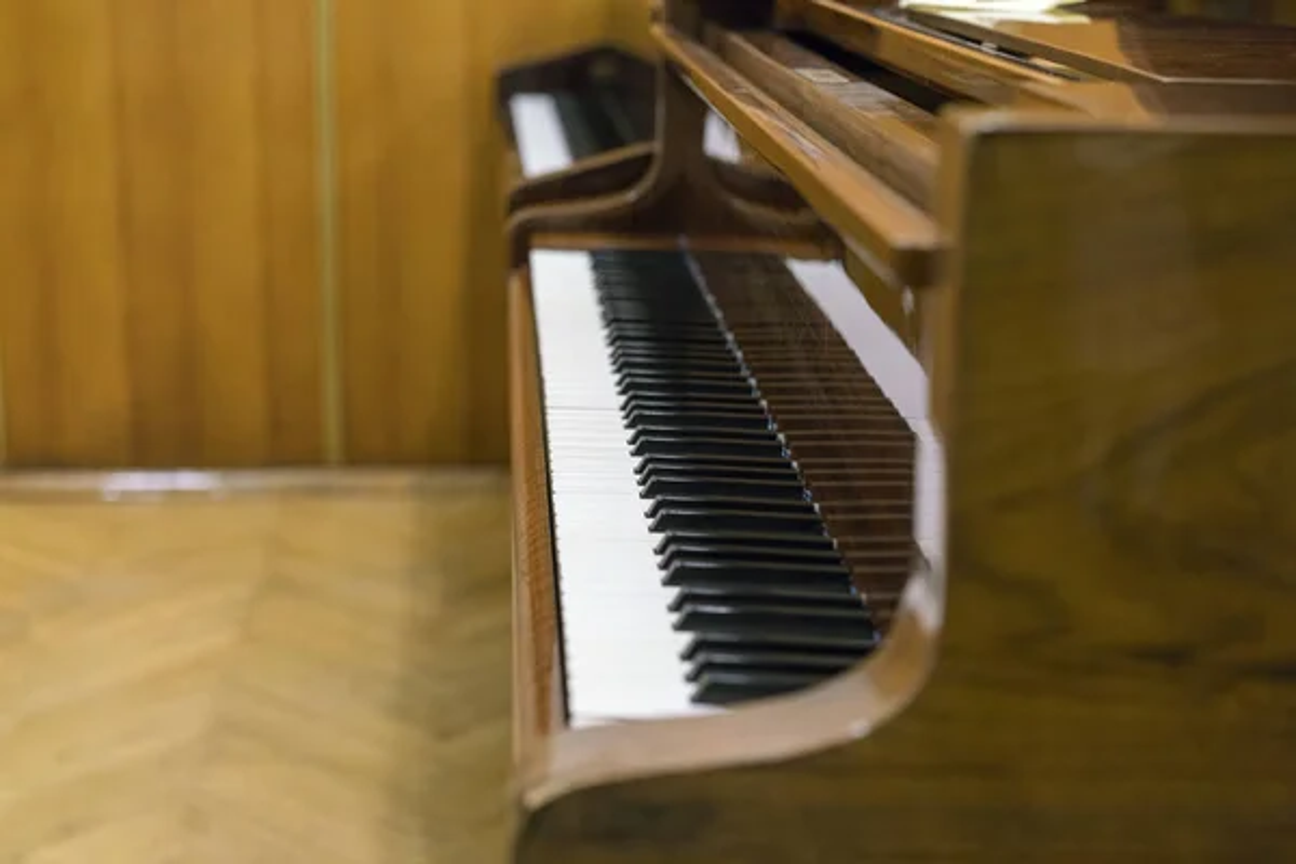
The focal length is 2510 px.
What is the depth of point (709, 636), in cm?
133.5
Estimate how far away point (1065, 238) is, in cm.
113.8
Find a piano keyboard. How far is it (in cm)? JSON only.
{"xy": [709, 489], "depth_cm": 158.6}
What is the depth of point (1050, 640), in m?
1.20
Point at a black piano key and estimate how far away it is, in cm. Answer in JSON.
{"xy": [780, 627], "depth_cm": 134.9}
